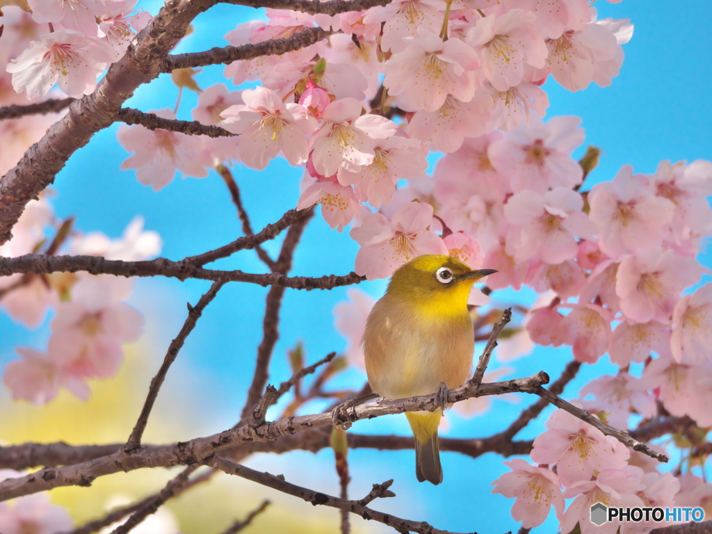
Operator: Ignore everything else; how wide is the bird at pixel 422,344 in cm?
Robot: 5.1
